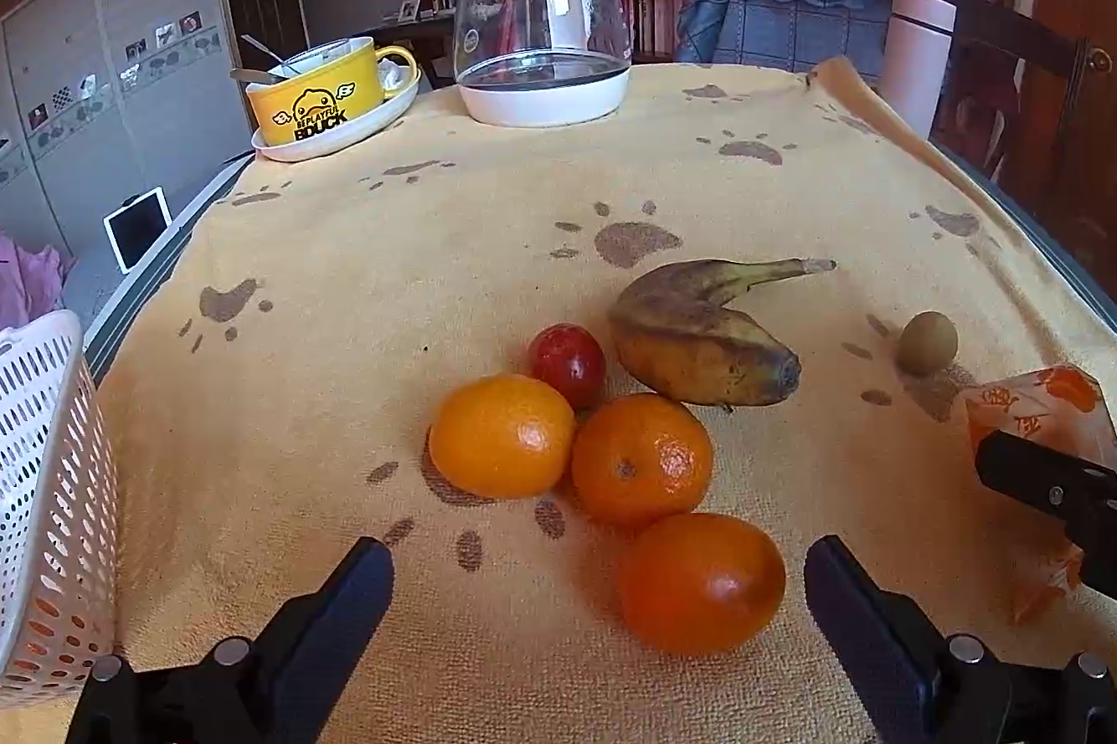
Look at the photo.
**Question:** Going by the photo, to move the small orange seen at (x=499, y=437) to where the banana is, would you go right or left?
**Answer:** right

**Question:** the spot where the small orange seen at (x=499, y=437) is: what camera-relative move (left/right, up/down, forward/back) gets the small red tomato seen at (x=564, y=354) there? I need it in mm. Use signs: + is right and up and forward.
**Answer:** [-16, -25, -28]

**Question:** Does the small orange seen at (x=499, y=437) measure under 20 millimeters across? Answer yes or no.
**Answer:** No

